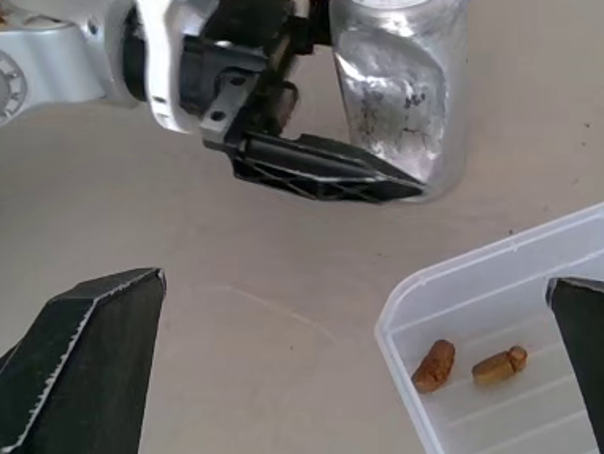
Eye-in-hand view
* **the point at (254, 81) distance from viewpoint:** 231 mm
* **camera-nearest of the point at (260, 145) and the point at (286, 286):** The point at (260, 145)
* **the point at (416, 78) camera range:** 259 mm
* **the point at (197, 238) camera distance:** 307 mm
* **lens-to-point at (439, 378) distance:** 245 mm
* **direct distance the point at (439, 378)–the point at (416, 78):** 122 mm
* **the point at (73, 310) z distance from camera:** 75 mm
